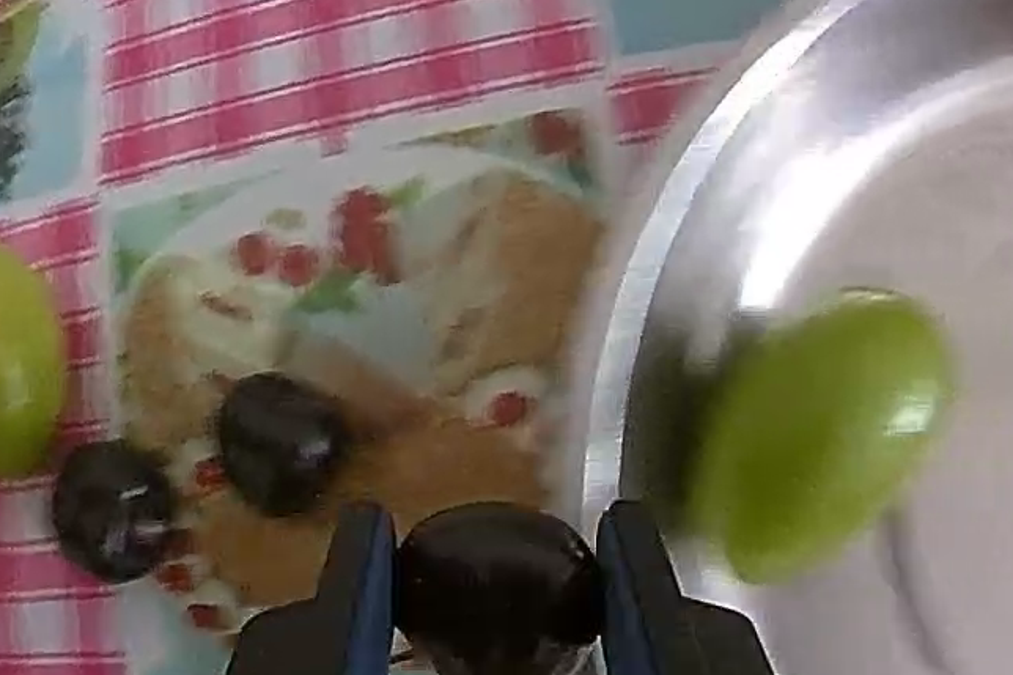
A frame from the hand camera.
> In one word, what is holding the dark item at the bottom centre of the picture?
Gripper
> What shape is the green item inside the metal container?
It is an elongated oval.
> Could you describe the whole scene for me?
A gripper with dark jaws holds a dark, rounded item above a tablecloth printed with food pictures and pink checks. Two more dark items and part of a green one are to the left. On the right, a shiny metal container holds a green oval item.
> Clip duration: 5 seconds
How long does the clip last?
The clip lasts 5 seconds.
> In the real world, how wide is the dark plum seen at [497, 604]?
Something like 24 mm.
